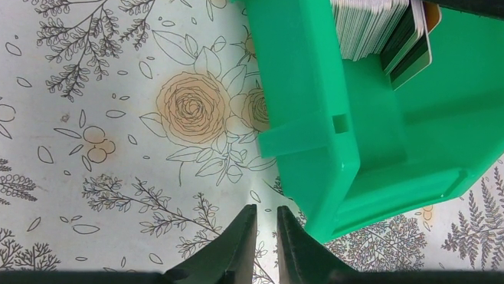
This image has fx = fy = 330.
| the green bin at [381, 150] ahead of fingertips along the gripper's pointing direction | 0.072 m |
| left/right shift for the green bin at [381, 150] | right 0.077 m |
